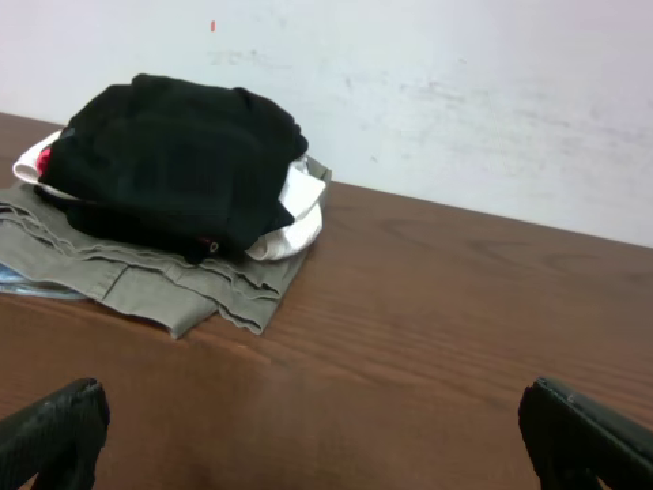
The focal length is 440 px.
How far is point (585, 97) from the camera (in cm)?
52.4
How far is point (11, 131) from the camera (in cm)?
56.6
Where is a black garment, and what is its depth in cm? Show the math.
Pixel: (176, 149)
Opposite edges: (64, 132), (283, 179)
Span in pixels = √((283 − 64)² + (179 − 132)²) = 224 px
Real span ≈ 18.3 cm
Depth = focal length × real span / span in pixels = 440 × 18.3 / 224 = 35.9 cm
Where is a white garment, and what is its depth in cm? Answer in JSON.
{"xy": [285, 242], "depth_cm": 37.6}
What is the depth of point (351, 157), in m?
0.59
